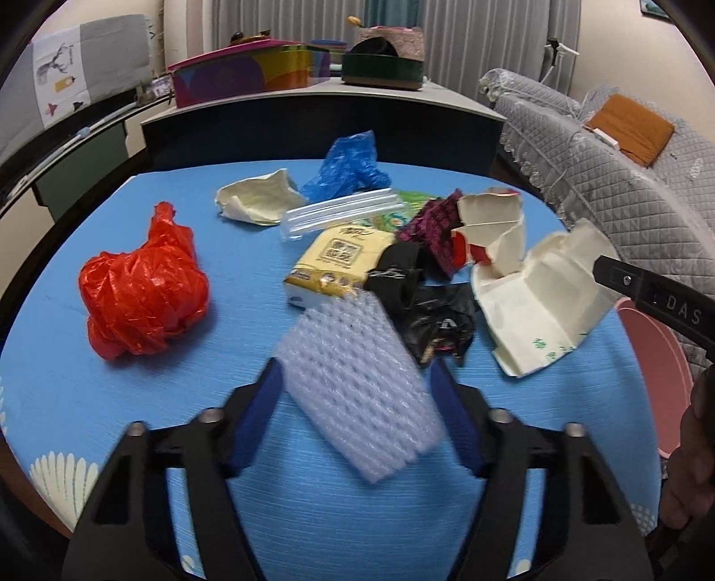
Roughly how far is pixel column 409, row 417 from pixel column 561, row 423 in the actual scene? A rough figure will do.
12 centimetres
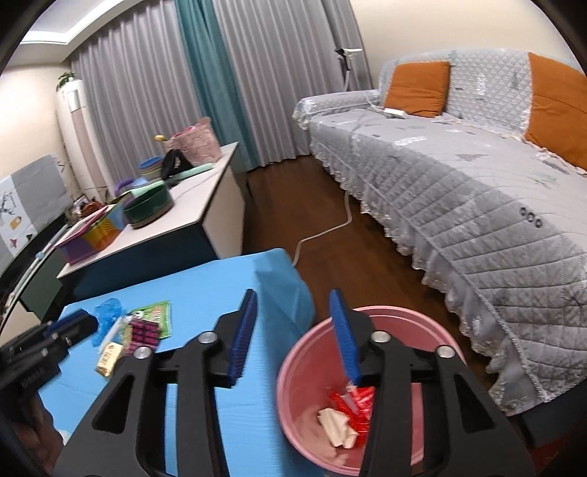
Roughly how far is pixel column 106, row 192 from pixel column 353, row 362 in the actual scene? A rough figure will do.
228 centimetres
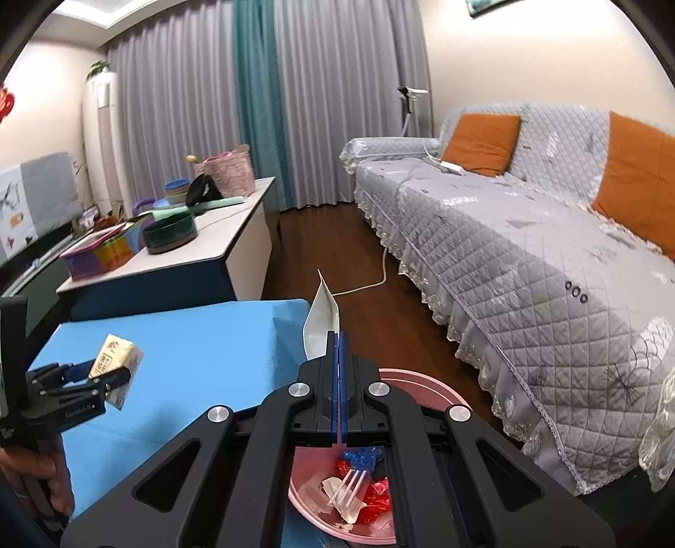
Roughly how far is pixel column 411, row 94 from pixel column 407, row 243 in the actual scene? A rough figure will do.
161 centimetres
